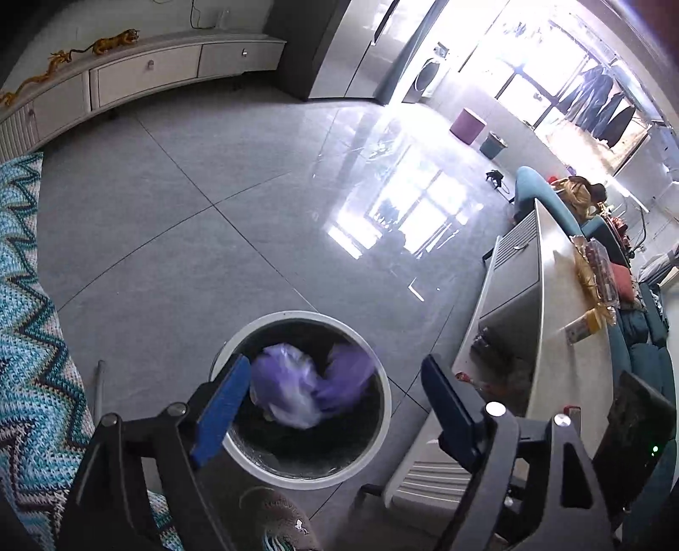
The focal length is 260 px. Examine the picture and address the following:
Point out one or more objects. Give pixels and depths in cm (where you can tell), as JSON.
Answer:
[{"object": "crumpled purple plastic bag", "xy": [306, 388]}, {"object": "round white-rimmed trash bin", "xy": [384, 407], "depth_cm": 33.3}]

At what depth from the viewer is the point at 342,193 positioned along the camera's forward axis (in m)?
0.97

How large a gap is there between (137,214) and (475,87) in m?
3.61

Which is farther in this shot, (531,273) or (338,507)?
(531,273)

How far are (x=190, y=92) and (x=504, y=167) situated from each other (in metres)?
3.43

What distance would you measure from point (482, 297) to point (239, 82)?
182.8 cm

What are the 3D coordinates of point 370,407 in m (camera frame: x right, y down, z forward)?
(0.052, 0.182, 0.357)

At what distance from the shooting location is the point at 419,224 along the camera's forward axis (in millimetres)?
1055

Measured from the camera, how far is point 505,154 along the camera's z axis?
2490 millimetres

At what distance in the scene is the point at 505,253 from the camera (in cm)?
84.0

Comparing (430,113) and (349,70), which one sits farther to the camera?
(430,113)

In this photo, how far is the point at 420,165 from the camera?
1.42 metres

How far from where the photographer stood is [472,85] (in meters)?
2.19

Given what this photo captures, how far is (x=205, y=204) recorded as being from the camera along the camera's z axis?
0.71 m

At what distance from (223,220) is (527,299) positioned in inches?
33.88

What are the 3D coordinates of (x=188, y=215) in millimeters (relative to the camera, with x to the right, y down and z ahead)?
(-439, -207, 667)

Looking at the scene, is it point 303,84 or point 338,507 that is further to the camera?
point 303,84

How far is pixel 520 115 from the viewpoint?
6.827 feet
